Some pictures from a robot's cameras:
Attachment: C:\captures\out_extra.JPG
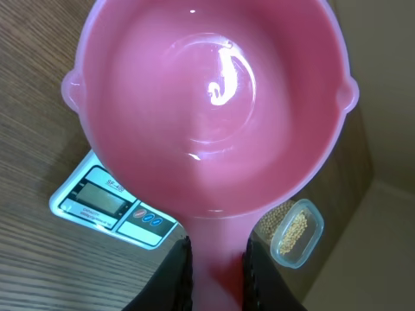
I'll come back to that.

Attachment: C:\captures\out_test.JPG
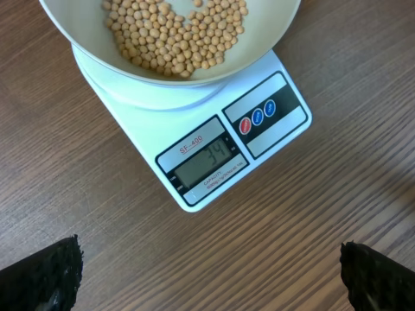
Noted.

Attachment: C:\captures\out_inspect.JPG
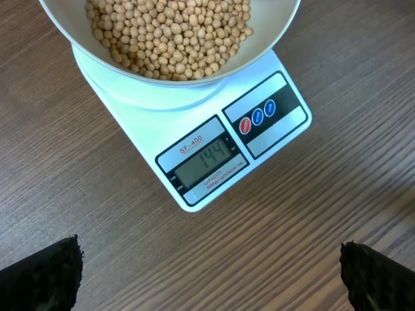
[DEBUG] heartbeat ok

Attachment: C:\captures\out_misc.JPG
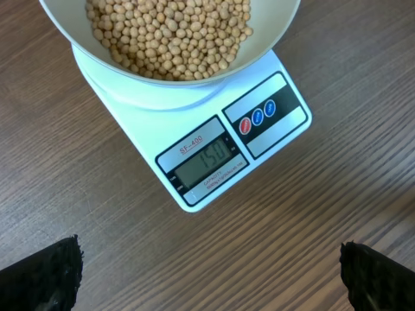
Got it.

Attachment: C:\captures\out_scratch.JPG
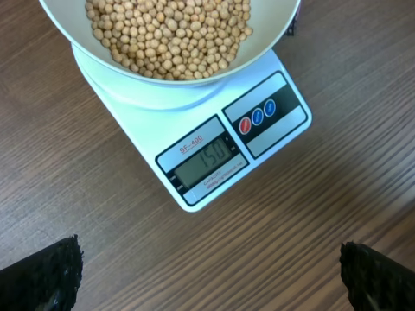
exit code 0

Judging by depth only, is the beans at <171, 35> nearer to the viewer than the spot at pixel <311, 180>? yes
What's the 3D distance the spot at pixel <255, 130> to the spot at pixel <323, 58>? 112 mm
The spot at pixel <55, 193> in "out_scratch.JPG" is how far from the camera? 254 mm
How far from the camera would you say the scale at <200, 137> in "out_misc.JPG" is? 249 mm
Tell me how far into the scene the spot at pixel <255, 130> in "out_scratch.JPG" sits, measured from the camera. 258 mm
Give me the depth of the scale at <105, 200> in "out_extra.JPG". 291 mm
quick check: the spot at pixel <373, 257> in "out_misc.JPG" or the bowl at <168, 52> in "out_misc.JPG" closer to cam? the spot at pixel <373, 257> in "out_misc.JPG"
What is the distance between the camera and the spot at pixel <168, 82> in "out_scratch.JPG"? 169 mm
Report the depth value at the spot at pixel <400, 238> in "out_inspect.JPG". 289 mm
